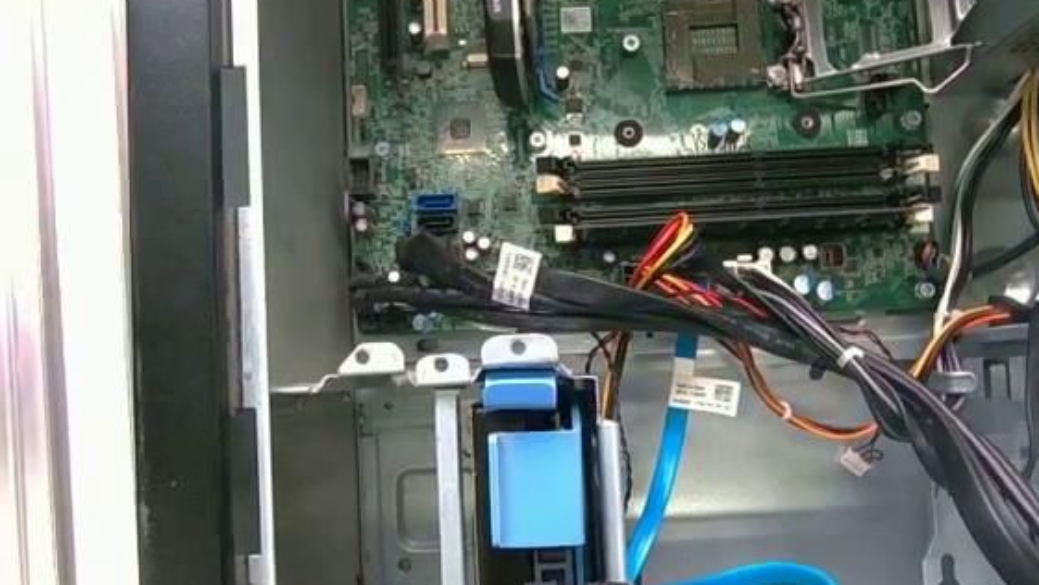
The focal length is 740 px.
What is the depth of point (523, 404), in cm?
16.5
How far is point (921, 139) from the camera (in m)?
0.305
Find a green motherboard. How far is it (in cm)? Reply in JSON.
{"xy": [650, 36], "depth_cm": 31.3}
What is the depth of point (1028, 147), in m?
0.282
